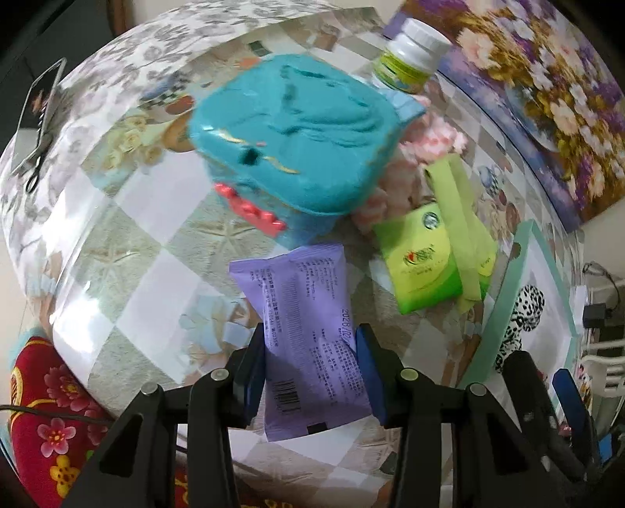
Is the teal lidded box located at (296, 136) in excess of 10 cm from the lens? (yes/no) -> No
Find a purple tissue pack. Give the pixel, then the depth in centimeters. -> (308, 332), 11.0 cm
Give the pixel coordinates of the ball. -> Not in the image
